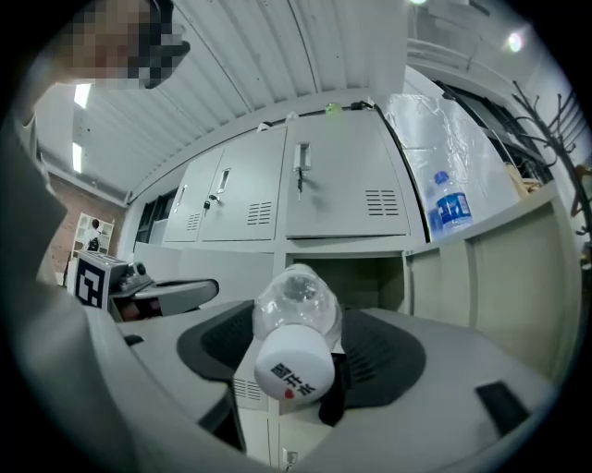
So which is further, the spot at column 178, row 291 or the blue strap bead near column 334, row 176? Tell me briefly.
I don't see the blue strap bead anywhere in the frame.

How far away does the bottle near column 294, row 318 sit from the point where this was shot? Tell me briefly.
Its depth is about 7.0 cm.

